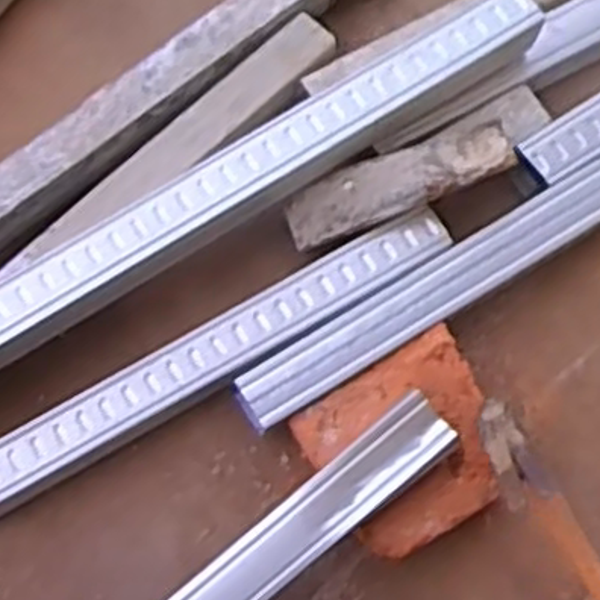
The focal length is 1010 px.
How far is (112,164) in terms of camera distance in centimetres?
65.5

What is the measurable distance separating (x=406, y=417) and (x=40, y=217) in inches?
10.60

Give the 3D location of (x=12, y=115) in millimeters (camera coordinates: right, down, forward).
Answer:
(-201, -128, 710)

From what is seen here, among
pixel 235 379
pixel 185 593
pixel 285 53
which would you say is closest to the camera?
pixel 185 593

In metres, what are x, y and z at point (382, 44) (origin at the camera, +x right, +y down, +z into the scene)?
(0.055, -0.170, 0.693)

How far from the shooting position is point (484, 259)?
2.124 feet

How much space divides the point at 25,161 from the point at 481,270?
0.296m

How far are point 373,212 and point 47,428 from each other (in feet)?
0.797

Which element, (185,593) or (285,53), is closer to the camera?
(185,593)

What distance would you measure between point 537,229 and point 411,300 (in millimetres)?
96

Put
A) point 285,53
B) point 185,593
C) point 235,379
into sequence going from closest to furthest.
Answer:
point 185,593 < point 235,379 < point 285,53

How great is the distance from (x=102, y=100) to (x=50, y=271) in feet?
0.437

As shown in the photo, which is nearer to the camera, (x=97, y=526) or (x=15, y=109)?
(x=97, y=526)

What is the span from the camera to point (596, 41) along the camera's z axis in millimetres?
712

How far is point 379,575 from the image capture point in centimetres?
63.1

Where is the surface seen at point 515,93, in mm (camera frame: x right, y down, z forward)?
(144, -137, 695)

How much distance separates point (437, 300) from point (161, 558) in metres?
0.235

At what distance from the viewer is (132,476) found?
24.89 inches

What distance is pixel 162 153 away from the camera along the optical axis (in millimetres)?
662

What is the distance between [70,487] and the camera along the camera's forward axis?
620 millimetres

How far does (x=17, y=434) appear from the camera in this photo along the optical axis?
599mm

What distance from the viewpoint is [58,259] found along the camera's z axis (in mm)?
592
